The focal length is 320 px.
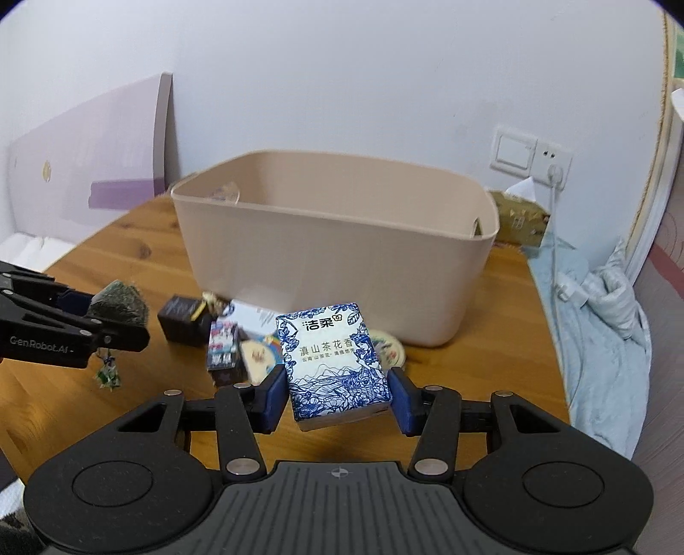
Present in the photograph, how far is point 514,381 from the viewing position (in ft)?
0.827

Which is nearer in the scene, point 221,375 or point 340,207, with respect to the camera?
point 221,375

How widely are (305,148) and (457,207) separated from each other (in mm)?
434

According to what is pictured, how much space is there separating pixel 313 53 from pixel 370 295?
0.583m

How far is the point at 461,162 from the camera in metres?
0.574

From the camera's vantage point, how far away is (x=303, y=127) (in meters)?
0.625

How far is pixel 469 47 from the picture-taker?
16.74 inches

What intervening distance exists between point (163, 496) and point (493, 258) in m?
0.471

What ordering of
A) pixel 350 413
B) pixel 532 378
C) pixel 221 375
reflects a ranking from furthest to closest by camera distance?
pixel 532 378
pixel 221 375
pixel 350 413

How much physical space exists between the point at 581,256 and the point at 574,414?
1.290 ft

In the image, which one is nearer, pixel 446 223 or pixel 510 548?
pixel 510 548

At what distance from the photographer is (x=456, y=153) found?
0.567 m

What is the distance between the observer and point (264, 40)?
0.513 meters

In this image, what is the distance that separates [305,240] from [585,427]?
0.404 m

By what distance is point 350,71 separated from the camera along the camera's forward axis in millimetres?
525

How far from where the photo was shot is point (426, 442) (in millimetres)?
67

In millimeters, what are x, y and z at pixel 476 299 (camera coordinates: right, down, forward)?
(156, -1, 345)

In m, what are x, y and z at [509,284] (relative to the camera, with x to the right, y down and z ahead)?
(0.221, -0.021, 0.377)

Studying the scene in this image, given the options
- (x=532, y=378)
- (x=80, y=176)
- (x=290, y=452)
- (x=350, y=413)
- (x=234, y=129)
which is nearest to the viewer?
(x=350, y=413)

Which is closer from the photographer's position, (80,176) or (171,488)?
(171,488)

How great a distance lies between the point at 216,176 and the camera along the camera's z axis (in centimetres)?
33.3

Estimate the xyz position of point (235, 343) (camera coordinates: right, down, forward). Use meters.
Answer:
(-0.085, 0.035, 0.247)

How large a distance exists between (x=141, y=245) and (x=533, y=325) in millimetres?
549
